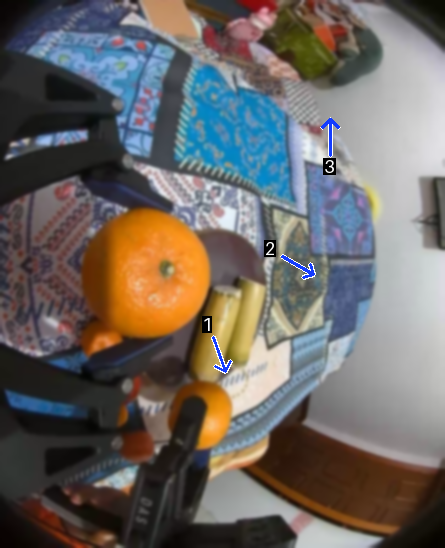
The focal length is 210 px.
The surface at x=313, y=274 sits 39.7cm from the camera.
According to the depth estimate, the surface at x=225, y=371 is 26.4cm from the camera.
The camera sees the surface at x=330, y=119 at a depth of 98.1cm.
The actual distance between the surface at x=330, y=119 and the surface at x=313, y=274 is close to 130.0cm.
